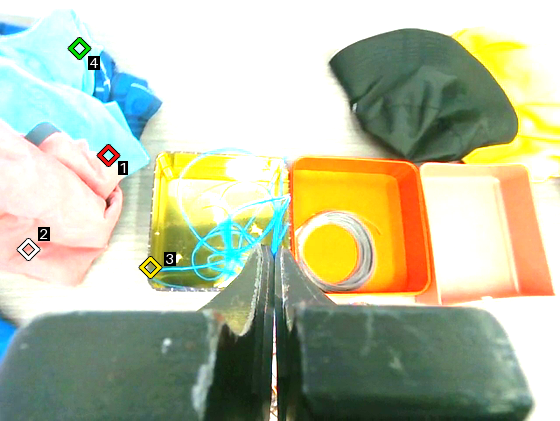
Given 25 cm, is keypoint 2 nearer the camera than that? No
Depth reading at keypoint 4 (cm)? Around 41.9 cm
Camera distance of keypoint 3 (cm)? Around 41.1 cm
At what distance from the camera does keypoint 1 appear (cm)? Around 39.9 cm
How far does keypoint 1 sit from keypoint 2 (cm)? Around 13.2 cm
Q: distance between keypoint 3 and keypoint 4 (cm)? Around 28.4 cm
